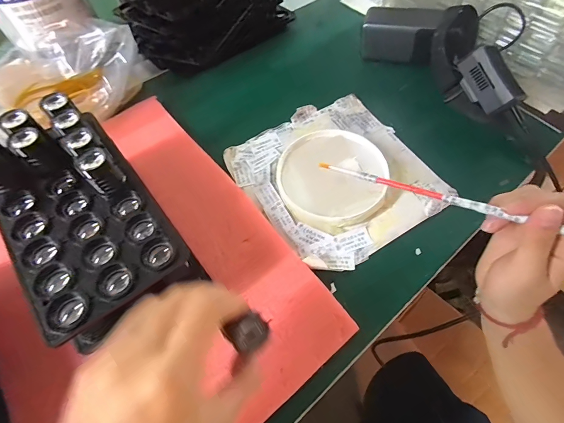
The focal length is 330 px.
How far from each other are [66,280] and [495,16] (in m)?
0.534

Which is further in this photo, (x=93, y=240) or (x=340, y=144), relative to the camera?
(x=340, y=144)

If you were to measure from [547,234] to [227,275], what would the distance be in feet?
0.834

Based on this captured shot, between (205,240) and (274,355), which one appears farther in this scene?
(205,240)

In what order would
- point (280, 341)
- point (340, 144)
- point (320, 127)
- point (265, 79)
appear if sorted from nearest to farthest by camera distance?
1. point (280, 341)
2. point (340, 144)
3. point (320, 127)
4. point (265, 79)

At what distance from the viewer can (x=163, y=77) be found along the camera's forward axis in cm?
51.8

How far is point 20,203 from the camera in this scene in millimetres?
282

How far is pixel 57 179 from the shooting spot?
0.955 ft

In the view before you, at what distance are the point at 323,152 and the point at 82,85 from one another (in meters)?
0.308

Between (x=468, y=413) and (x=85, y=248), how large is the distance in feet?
1.906

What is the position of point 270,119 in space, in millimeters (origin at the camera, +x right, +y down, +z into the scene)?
(-17, -154, 552)

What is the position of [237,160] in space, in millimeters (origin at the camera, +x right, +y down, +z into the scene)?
(-50, -60, 387)

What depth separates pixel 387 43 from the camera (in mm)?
439

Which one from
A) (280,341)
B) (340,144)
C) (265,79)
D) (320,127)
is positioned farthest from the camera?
(265,79)

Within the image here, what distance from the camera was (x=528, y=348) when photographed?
0.303 meters

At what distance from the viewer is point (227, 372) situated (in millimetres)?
207

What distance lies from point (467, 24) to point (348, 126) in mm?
209

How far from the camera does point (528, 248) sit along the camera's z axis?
21.2cm

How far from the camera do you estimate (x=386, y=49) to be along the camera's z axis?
17.62 inches

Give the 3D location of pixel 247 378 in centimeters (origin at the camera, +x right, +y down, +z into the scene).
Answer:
(-2.0, 9.9, 19.6)

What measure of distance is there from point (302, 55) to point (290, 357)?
0.439 m

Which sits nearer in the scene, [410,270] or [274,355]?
[274,355]

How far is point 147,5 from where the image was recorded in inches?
15.25
